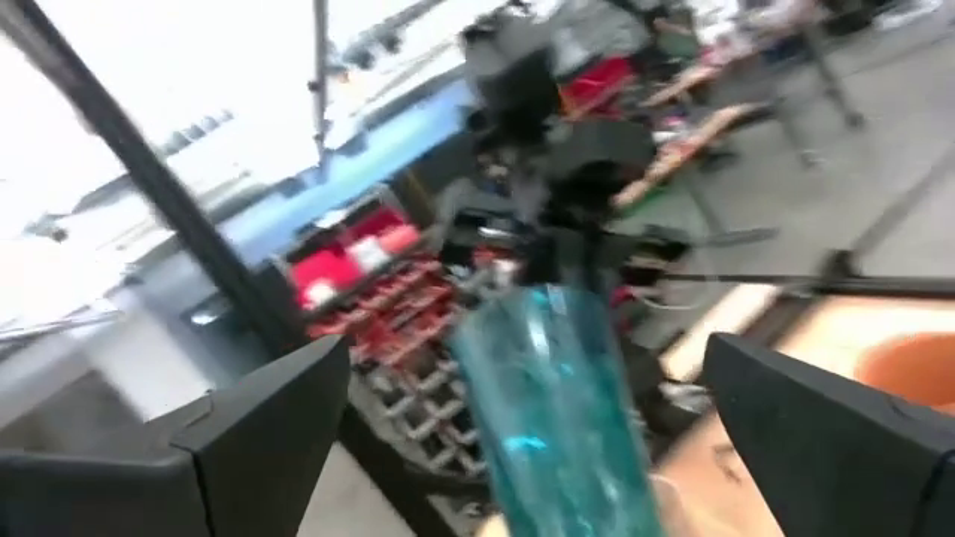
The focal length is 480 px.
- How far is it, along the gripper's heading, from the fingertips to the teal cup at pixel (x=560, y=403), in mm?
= 92
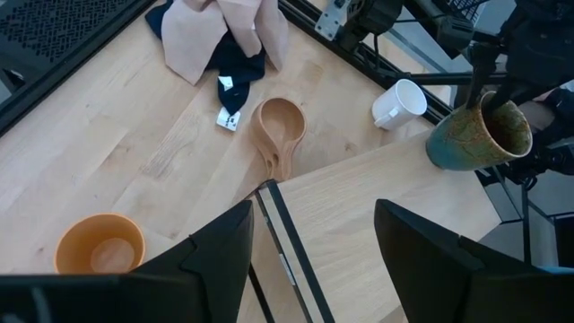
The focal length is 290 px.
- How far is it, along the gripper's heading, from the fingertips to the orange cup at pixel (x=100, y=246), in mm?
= 212
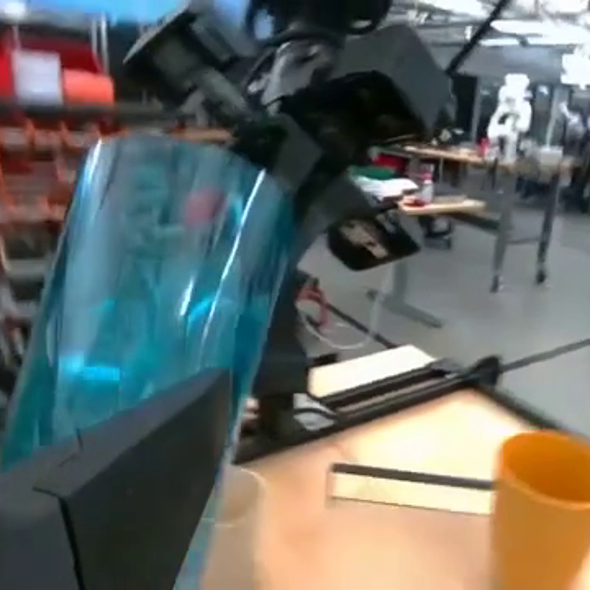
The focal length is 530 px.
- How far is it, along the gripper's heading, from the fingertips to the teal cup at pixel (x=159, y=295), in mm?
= 71
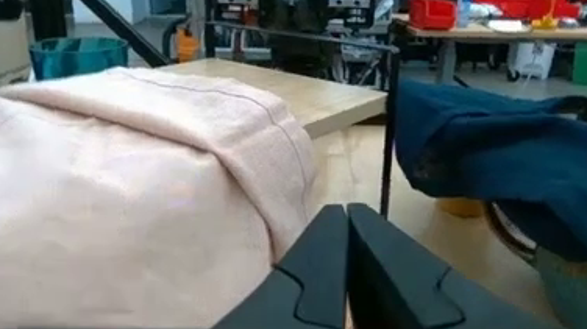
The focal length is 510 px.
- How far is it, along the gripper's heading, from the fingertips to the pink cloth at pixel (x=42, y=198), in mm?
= 77
